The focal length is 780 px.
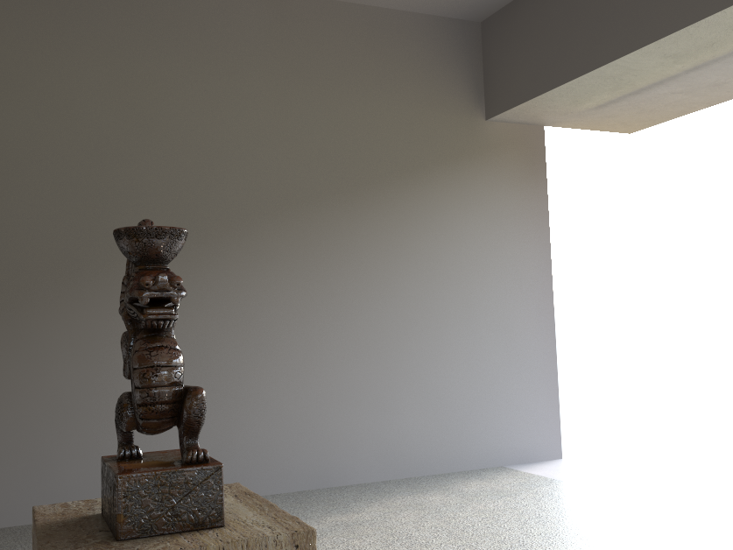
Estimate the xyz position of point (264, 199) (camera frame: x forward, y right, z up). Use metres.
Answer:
(4.58, -0.61, 0.45)

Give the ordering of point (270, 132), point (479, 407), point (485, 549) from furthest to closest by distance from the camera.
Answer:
point (479, 407), point (270, 132), point (485, 549)

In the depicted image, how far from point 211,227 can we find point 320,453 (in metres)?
1.48

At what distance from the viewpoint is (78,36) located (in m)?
4.20

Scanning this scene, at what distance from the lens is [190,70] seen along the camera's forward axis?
14.6ft

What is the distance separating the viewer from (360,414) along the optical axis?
4729 mm

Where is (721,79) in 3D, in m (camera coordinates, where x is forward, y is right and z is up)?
(4.58, 2.07, 1.14)

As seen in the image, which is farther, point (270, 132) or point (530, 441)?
point (530, 441)

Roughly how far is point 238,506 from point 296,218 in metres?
3.71

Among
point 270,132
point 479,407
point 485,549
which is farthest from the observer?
point 479,407

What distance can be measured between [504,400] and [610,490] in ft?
3.40

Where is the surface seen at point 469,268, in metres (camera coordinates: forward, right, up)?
(5.14, 0.68, 0.04)

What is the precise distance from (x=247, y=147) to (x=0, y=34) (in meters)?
1.42

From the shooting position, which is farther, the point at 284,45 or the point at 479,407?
the point at 479,407

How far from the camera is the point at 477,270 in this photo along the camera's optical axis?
17.0 feet

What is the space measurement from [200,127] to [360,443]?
2.10 meters

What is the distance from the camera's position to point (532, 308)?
533 cm

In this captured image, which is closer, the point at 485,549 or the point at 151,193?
the point at 485,549

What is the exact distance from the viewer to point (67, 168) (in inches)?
162

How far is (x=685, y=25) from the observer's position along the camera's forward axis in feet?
12.3

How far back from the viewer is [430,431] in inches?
194

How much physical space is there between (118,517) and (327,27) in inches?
173

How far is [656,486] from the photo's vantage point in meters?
4.35
